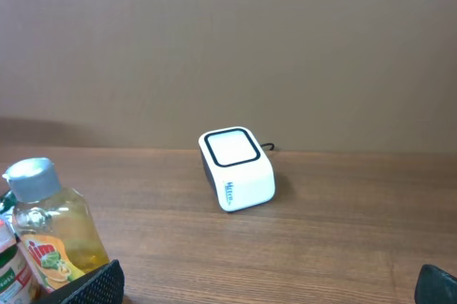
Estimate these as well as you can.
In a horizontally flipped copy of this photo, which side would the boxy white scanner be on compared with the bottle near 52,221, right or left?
left
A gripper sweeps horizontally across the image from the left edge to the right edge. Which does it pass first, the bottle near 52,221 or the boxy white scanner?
the bottle
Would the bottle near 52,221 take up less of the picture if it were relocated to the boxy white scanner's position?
yes
